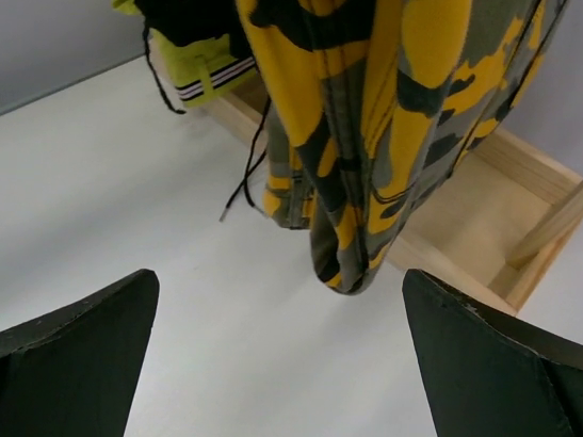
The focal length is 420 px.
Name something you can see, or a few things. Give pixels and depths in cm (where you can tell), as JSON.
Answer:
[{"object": "trousers", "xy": [397, 103]}, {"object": "yellow-green garment", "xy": [189, 65], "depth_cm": 48.3}]

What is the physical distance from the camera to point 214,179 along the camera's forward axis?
518 millimetres

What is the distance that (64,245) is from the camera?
447 millimetres

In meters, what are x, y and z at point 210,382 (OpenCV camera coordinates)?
(-0.074, 0.150, 0.380)

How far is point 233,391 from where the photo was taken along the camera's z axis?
14.85 inches

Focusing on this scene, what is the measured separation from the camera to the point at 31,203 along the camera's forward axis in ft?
1.559

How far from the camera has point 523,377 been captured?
0.249 ft

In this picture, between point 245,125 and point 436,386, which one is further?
point 245,125

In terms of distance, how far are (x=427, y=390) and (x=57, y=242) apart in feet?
1.438

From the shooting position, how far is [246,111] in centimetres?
51.4

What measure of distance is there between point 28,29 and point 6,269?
353 millimetres

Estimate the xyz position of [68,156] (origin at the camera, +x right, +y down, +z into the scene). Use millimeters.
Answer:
(-279, -78, 519)

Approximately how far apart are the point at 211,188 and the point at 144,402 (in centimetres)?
24.9

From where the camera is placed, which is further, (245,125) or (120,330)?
(245,125)

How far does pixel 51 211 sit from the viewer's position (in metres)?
0.471

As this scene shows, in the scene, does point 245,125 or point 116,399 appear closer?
point 116,399

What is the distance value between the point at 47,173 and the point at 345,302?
386 millimetres

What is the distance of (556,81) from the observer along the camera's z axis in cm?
51.7
